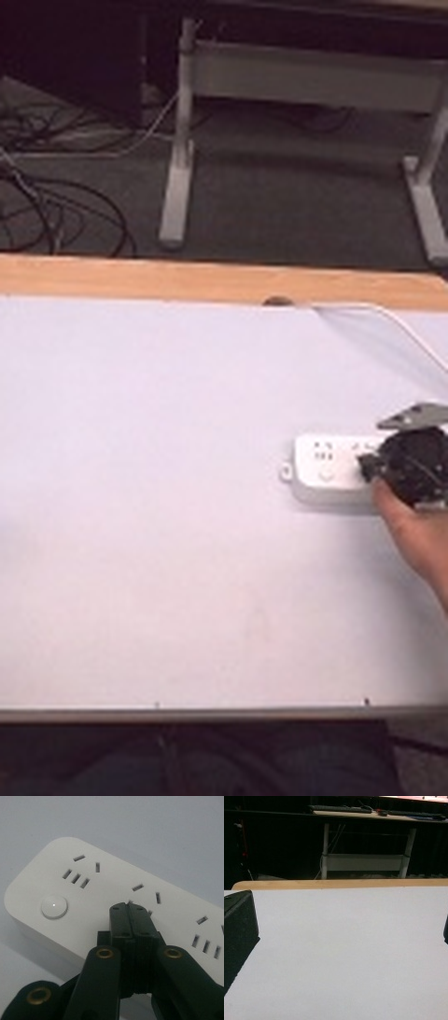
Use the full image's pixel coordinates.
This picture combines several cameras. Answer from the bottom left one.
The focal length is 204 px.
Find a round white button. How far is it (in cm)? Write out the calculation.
Position in the image: (54, 907)
Edge pixels: (41, 907), (67, 907)
Size in pixels = 67 - 41 = 26 px
Actual size ≈ 1.4 cm
Distance = focal length × actual size / size in pixels = 204 × 1.4 / 26 = 11.0 cm
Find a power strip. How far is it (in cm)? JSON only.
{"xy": [102, 889], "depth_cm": 12.2}
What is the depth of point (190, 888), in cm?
16.7
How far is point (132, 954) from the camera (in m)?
0.076
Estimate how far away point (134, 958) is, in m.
0.076
